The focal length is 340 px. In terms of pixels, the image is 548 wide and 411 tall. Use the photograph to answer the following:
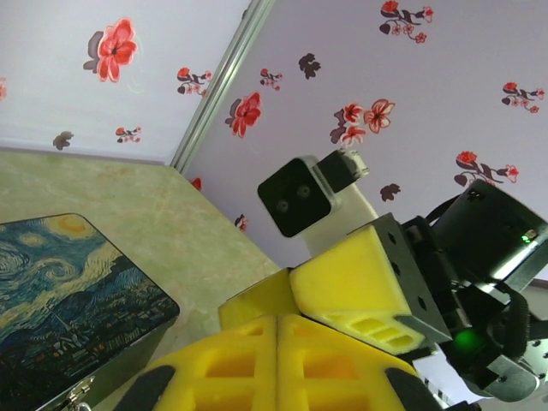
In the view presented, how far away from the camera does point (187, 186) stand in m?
0.83

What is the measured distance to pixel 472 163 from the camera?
62.3 centimetres

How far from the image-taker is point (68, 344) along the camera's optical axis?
0.26m

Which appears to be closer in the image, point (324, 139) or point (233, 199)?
point (324, 139)

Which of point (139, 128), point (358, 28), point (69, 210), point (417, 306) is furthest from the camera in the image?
point (139, 128)

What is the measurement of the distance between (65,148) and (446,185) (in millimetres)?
749

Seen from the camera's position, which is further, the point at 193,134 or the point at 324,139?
the point at 193,134

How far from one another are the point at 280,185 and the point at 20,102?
22.41 inches

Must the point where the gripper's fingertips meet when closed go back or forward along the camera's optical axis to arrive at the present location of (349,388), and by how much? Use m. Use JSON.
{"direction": "back", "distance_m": 0.038}

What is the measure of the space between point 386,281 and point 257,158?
0.74 meters

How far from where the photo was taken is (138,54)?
2.165ft

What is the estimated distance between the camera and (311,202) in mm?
200

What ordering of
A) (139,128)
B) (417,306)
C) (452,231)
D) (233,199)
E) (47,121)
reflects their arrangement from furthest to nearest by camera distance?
(233,199), (139,128), (47,121), (452,231), (417,306)

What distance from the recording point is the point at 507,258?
204 millimetres

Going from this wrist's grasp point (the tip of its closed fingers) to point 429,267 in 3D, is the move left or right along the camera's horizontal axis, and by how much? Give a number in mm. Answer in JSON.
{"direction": "right", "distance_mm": 74}

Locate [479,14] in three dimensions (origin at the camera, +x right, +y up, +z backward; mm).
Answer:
(375, 348, -607)

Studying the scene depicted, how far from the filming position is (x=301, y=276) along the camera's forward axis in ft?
0.38

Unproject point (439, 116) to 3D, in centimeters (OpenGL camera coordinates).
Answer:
(32.0, 17.1, -64.6)

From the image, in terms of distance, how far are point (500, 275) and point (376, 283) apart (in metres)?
0.14

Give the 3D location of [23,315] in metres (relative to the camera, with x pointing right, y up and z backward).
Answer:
(-0.194, -0.085, -0.258)

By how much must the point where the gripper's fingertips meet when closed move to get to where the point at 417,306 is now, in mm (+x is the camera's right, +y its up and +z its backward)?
(51, -7, -26)

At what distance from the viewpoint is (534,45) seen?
1.878 feet

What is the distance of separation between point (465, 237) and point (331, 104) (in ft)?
1.91

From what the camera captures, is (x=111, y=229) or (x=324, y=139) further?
(x=324, y=139)

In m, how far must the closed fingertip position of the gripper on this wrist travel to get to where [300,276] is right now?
0.02

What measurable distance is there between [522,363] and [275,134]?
2.187 ft

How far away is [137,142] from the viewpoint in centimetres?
79.1
